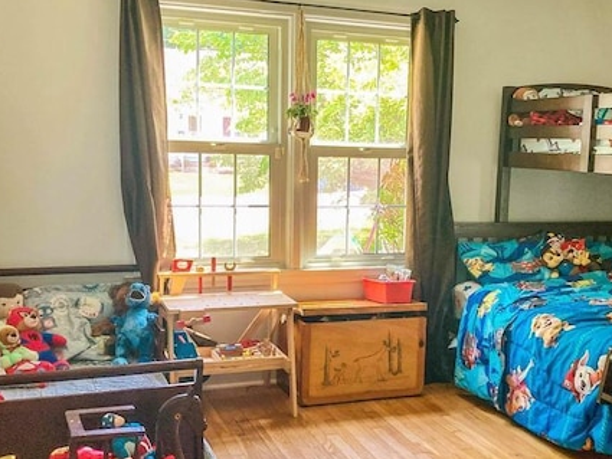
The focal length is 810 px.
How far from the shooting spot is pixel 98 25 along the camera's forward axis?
3857 millimetres

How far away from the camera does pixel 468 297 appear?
14.0ft

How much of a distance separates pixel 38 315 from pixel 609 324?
2.45m

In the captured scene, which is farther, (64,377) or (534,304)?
(534,304)

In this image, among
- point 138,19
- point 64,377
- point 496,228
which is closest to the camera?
point 64,377

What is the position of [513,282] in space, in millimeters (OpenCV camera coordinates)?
(1130, 289, 4325)

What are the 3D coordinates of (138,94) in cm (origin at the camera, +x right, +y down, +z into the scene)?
(-77, -62, 379)

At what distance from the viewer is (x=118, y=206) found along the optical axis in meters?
3.96

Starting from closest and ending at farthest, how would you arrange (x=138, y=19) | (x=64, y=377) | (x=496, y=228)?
1. (x=64, y=377)
2. (x=138, y=19)
3. (x=496, y=228)

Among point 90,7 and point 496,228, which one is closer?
point 90,7

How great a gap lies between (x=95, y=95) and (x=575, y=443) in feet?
8.75

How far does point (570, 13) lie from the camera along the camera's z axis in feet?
15.5

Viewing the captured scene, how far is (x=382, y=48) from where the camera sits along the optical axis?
439 centimetres

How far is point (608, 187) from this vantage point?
4.93m

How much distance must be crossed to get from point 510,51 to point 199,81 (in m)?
1.80

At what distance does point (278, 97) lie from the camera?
421 cm

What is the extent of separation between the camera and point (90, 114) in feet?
12.7

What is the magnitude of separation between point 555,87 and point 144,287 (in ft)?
8.39

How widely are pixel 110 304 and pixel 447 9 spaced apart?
7.83 feet

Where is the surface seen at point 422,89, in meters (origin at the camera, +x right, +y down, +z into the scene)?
(0.61, -0.73, 4.24)

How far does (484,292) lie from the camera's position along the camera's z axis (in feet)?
13.7

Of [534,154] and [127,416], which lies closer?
[127,416]

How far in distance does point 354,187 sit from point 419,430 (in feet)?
4.61
